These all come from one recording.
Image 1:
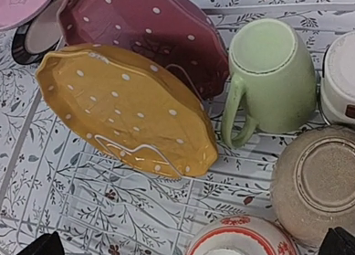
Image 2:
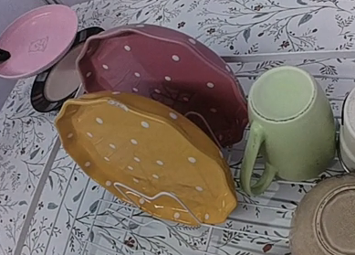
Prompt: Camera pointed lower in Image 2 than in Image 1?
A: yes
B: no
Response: B

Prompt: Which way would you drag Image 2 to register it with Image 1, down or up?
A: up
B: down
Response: A

